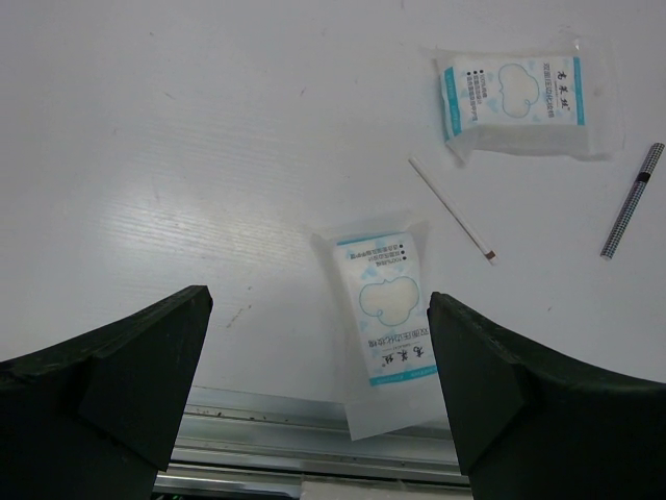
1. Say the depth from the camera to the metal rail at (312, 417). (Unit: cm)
36.3 cm
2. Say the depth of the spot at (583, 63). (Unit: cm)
40.0 cm
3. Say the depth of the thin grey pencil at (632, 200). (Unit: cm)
39.7 cm
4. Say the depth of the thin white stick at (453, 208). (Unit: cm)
37.8 cm
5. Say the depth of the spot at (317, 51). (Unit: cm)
37.0 cm
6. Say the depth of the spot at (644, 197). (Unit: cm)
40.2 cm
